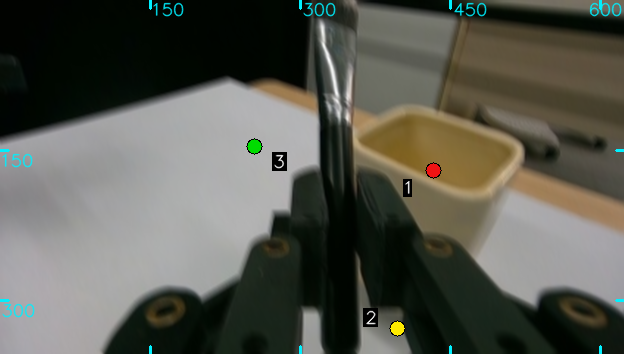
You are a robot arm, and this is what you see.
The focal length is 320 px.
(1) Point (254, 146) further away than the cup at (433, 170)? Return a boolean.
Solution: true
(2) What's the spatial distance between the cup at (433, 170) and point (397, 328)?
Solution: roughly 109 millimeters
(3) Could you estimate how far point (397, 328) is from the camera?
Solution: roughly 204 millimeters
